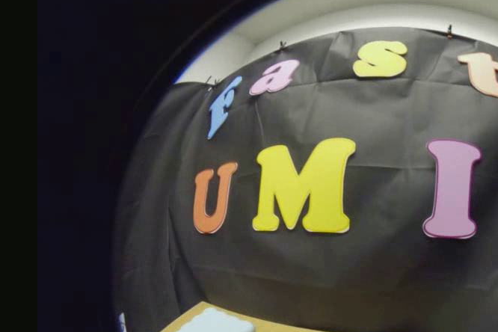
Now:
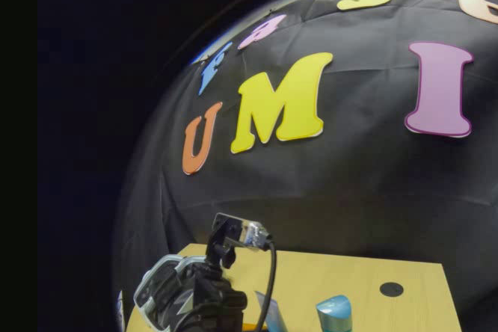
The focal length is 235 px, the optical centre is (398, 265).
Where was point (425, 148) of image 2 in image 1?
[437, 247]
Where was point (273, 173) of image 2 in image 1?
[299, 259]
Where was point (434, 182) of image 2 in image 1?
[443, 275]
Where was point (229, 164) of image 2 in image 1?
[250, 238]
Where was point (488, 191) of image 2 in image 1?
[487, 278]
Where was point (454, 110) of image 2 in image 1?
[463, 213]
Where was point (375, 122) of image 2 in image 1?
[397, 226]
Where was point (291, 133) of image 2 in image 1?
[318, 225]
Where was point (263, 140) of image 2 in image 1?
[288, 225]
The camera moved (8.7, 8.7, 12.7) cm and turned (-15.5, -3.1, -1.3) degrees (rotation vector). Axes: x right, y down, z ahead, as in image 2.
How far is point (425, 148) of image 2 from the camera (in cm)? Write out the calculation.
Same point in image 1: (437, 247)
Lens distortion: too large to triangulate
Estimated depth ≈ 50.5 cm
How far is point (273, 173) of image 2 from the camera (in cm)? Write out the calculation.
Same point in image 1: (299, 259)
Lens distortion: too large to triangulate
Estimated depth ≈ 55.3 cm
